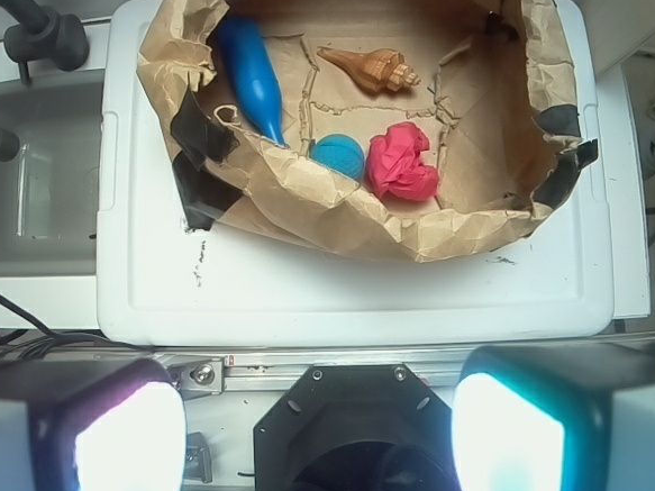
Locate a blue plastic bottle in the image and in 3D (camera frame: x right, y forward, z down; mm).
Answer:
[248, 74], at (-58, 272, -128)

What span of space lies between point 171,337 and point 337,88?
239mm

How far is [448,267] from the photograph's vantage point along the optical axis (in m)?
0.289

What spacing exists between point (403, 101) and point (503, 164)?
0.311 ft

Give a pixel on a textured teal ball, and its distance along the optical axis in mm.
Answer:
(337, 155), 266 mm

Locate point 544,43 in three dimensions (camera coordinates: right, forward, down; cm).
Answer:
(12.1, 20.0, -11.2)

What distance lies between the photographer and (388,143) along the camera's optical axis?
10.26 inches

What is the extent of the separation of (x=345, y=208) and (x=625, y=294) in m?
0.263

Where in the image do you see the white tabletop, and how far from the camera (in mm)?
(349, 291), 284 mm

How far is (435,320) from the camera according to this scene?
0.934 feet

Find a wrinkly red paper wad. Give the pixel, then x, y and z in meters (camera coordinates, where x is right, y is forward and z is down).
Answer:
[402,162], at (0.052, 0.259, -0.057)

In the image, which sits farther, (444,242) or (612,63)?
(612,63)

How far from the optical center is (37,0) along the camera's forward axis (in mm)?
277

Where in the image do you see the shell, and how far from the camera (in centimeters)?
(371, 66), 29.2 centimeters

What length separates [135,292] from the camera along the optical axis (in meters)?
0.276

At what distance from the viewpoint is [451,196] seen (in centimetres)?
29.6

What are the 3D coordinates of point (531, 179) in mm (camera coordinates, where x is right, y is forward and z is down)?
(151, 275, -49)

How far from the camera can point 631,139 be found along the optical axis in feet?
1.001

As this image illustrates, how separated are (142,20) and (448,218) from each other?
0.298 meters

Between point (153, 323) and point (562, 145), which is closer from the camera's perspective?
point (562, 145)

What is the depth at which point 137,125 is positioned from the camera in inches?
11.34
